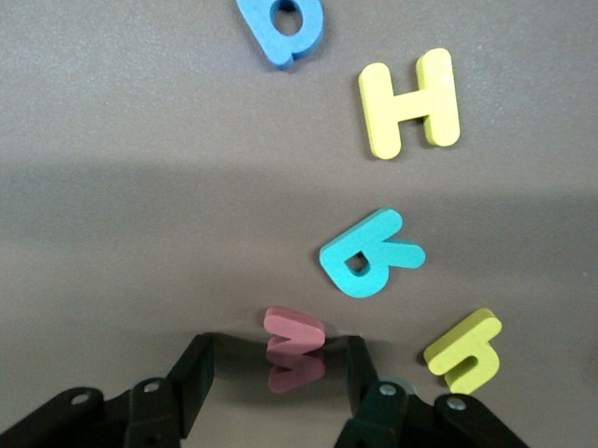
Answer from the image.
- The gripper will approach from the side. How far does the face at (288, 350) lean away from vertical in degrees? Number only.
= 87
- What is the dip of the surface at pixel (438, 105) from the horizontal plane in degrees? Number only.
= 1
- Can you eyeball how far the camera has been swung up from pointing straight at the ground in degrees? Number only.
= 13
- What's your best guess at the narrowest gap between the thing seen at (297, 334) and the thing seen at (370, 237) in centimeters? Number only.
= 1.7
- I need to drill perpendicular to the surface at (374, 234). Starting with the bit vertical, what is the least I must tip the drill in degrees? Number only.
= 1
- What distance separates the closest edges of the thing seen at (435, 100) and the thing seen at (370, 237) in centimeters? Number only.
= 1.7
